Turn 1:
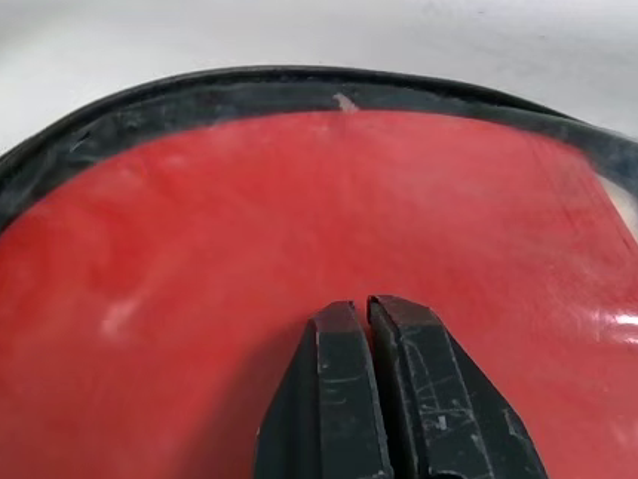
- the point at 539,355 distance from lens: 0.107 m.
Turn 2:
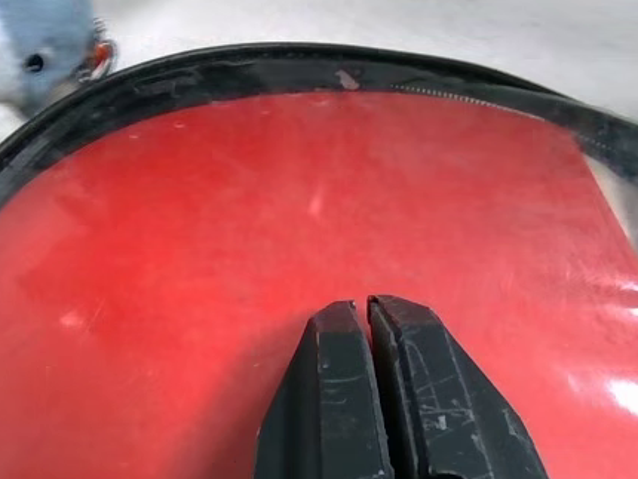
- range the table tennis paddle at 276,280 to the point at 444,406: 0.055 m.
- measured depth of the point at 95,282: 0.112 m.
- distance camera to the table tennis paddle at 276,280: 0.116 m.
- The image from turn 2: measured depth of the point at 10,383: 0.096 m.
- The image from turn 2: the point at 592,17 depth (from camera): 0.260 m.
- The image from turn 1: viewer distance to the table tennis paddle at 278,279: 0.114 m.
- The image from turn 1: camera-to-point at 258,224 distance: 0.122 m.
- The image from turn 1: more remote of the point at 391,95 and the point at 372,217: The point at 391,95.
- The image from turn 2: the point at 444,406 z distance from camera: 0.067 m.
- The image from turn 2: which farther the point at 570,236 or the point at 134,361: The point at 570,236.
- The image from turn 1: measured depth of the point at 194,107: 0.146 m.
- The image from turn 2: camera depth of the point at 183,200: 0.129 m.
